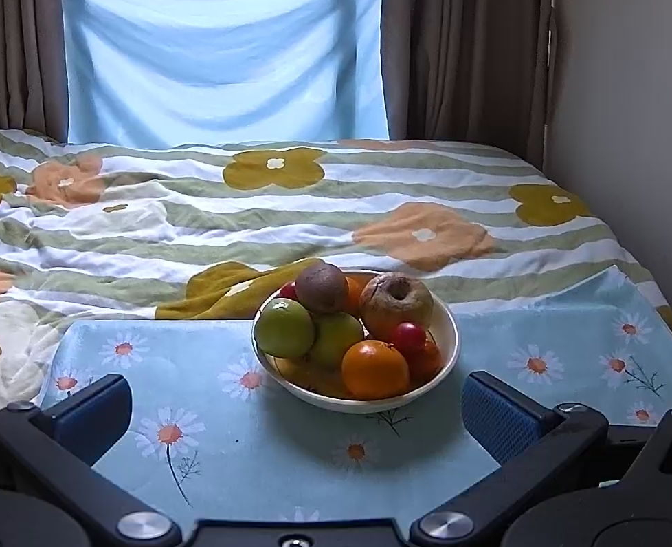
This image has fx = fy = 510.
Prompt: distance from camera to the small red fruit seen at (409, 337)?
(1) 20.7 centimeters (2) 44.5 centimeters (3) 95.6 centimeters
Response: 2

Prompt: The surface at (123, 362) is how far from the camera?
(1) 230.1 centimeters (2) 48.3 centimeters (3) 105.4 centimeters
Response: 2

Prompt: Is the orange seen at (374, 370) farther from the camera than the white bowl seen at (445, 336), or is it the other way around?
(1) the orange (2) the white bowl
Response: 2

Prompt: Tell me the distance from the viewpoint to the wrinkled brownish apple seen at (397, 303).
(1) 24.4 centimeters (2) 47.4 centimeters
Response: 2

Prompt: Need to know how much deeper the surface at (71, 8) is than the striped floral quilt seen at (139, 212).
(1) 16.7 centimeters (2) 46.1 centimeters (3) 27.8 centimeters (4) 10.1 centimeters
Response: 3

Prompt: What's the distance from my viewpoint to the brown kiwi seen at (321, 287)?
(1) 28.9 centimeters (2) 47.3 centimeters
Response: 2

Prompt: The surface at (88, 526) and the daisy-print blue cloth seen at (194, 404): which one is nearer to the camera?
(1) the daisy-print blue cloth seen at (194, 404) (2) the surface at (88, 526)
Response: 2

